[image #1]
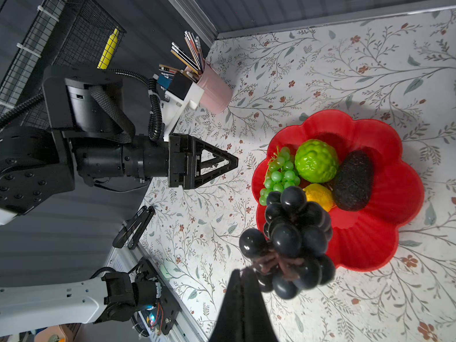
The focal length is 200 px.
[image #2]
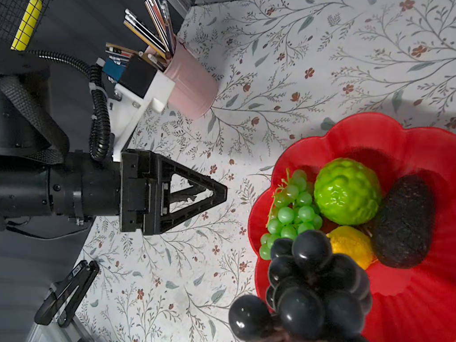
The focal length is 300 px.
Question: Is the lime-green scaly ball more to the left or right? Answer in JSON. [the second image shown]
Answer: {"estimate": "right"}

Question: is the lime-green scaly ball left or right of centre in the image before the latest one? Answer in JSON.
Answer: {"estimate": "right"}

